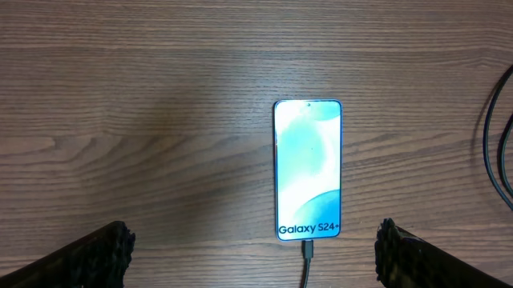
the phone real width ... 75 millimetres
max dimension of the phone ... 157 millimetres
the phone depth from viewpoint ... 285 millimetres
